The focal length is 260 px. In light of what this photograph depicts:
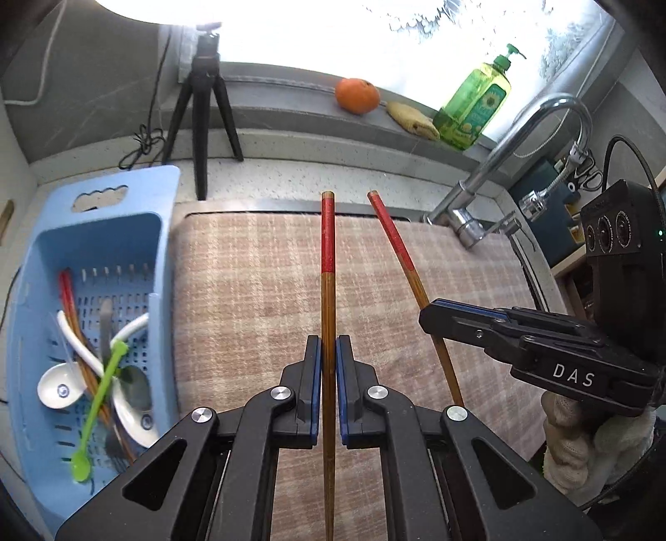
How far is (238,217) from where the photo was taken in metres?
0.245

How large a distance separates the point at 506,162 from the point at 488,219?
0.693 ft

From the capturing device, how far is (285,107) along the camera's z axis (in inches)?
12.15

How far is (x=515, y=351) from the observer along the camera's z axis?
0.085 meters

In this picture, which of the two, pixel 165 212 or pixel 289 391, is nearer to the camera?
pixel 289 391

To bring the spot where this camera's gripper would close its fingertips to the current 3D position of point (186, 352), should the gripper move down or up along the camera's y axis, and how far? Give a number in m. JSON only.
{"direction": "down", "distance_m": 0.027}

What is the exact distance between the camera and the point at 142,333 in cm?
18.8

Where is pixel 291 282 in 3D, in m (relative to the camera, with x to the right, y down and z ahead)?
(-0.034, 0.005, 0.235)

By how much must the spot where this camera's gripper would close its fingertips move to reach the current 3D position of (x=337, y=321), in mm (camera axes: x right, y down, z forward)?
(9, 7, 102)

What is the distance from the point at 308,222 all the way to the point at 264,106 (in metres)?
0.197

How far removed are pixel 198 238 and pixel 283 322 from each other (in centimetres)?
11.6

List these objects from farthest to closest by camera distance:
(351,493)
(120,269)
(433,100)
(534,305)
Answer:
1. (433,100)
2. (534,305)
3. (120,269)
4. (351,493)

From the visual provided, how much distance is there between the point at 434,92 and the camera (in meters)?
0.388

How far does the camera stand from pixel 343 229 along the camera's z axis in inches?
11.19

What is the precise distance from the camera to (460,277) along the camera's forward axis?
1.021ft

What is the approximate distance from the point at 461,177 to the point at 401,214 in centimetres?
24.4

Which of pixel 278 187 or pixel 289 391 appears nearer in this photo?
pixel 289 391

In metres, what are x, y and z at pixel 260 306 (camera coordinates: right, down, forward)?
(-0.059, 0.026, 0.216)

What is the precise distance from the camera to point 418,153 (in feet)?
1.391

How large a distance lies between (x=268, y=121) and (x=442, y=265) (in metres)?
0.316

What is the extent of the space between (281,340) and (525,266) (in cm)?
58.4

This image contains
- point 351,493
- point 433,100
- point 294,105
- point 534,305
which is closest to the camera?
point 351,493

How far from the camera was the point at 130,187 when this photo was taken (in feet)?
0.574

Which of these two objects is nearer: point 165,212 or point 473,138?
point 165,212

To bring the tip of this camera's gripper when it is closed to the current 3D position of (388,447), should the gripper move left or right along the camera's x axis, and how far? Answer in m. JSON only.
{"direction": "right", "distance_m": 0.016}

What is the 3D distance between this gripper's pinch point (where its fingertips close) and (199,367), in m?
0.117

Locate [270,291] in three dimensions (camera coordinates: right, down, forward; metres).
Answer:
(-0.052, 0.014, 0.225)
